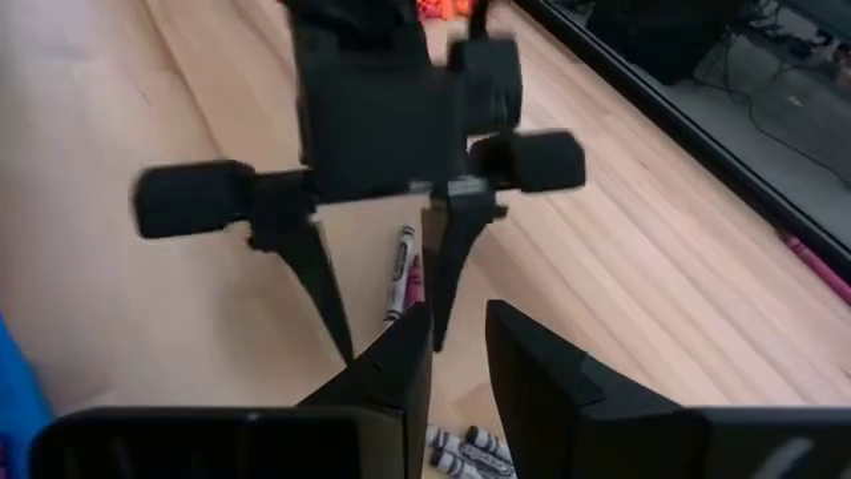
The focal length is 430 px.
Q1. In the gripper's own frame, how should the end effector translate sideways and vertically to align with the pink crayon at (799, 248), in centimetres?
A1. Right: 30.4 cm, down: 7.4 cm

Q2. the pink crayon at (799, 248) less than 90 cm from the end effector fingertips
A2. Yes

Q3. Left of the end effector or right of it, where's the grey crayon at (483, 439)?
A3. Right

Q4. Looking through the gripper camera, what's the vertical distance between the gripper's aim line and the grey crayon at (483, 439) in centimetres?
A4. Down: 11.0 cm

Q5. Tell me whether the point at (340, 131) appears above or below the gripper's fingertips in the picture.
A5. Above

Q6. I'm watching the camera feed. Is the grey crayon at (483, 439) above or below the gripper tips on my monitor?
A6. Below

